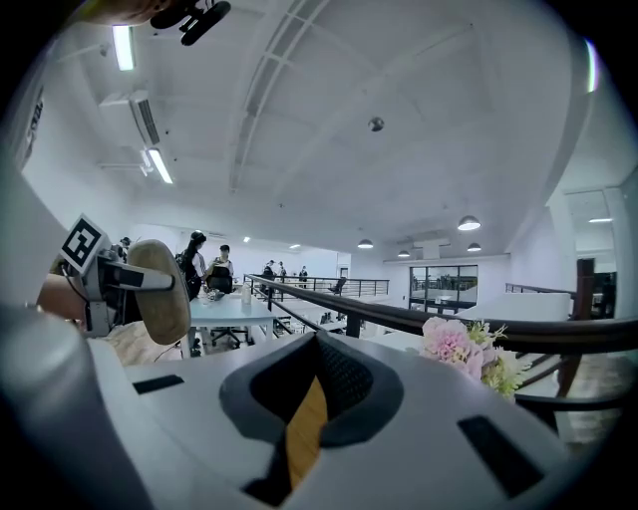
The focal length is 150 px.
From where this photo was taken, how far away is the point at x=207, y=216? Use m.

3.562

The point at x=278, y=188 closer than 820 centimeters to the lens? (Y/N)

Y

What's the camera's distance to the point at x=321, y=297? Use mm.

883

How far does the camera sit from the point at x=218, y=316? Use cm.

105.5

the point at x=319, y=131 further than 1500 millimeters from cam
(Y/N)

Y

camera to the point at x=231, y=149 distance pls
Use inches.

89.5

